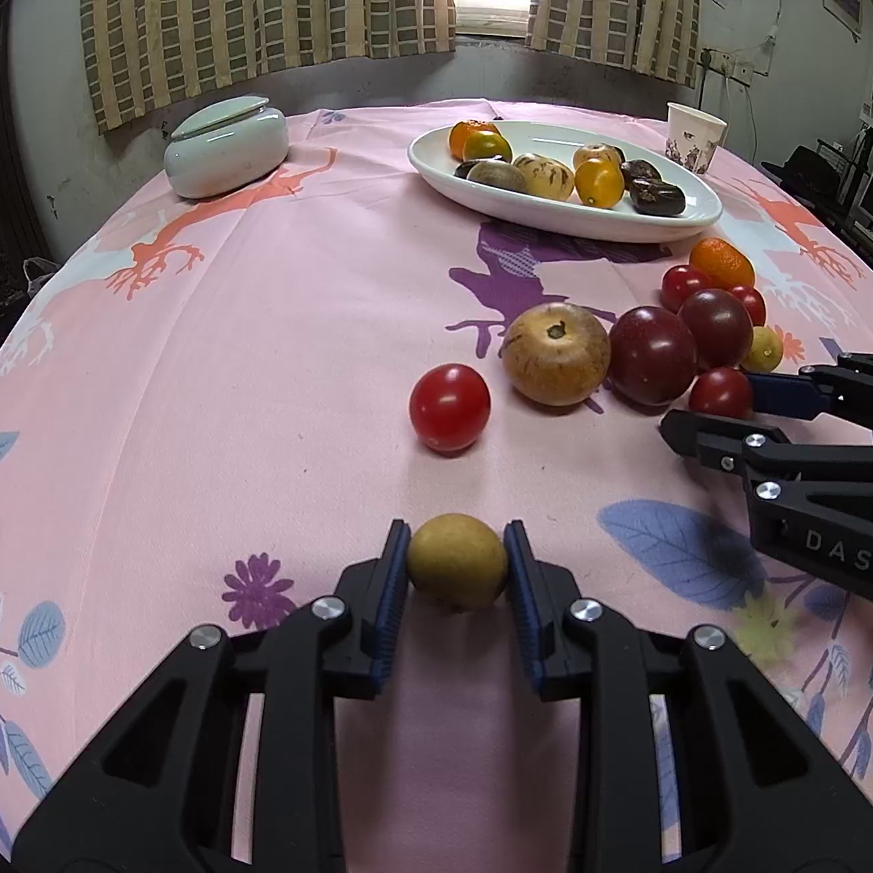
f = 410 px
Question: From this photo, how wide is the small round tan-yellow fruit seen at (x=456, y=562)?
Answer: 3 cm or so.

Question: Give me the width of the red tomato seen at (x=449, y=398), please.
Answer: Probably around 3 cm.

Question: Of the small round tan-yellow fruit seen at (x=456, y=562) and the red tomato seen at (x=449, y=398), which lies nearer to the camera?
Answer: the small round tan-yellow fruit

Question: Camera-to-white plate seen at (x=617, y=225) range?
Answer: Approximately 20 cm.

